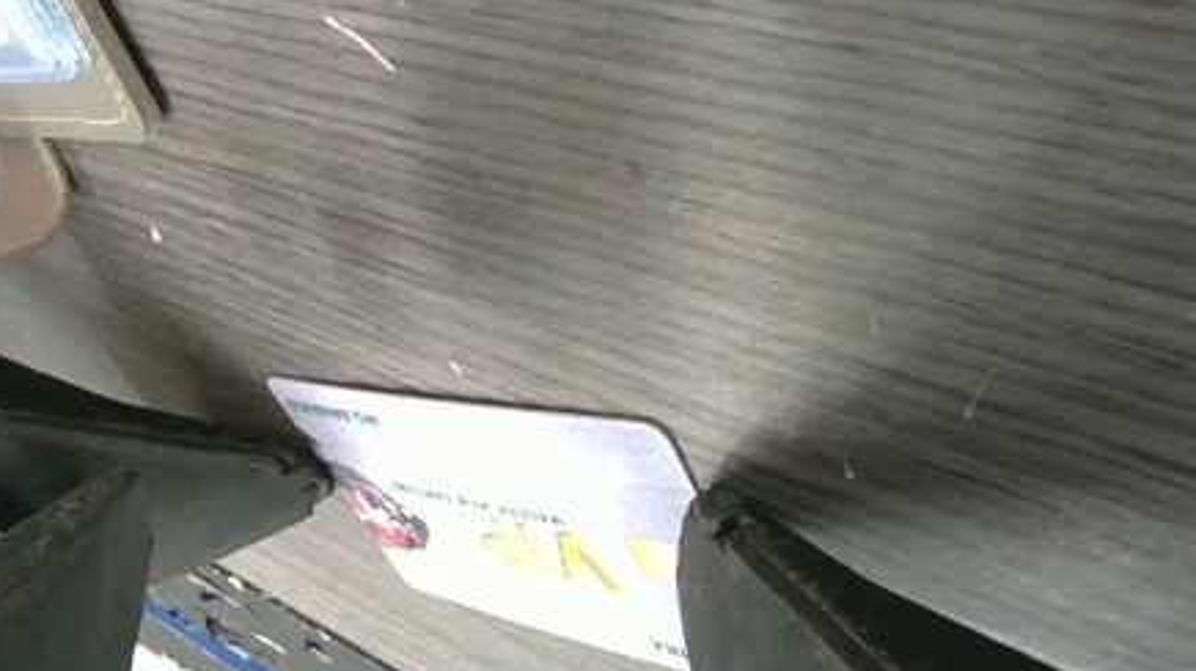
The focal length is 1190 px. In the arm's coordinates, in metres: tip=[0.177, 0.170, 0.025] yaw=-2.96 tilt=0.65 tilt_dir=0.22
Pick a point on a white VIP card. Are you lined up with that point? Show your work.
White VIP card: pixel (518, 504)
Spot straight below the gripper: (506, 396)
Gap right in the picture: about 0.003 m
Gap up in the picture: about -0.026 m
Picture right, in the arm's axes = (cos(yaw), sin(yaw)) = (cos(-2.96), sin(-2.96)) = (-0.984, -0.181)
Picture up, in the arm's axes = (-sin(yaw), cos(yaw)) = (0.181, -0.984)
Move = gap right * picture right + gap up * picture up = 0.003 * (-0.984, -0.181) + (-0.026) * (0.181, -0.984) = (-0.008, 0.025) m
New position = tip + move = (0.177, 0.170) + (-0.008, 0.025) = (0.169, 0.195) m
Distance to move = sqrt((-0.008)^2 + 0.025^2) = 0.026 m
Lined up (within 0.02 m)? 0.026 >= 0.02, so no
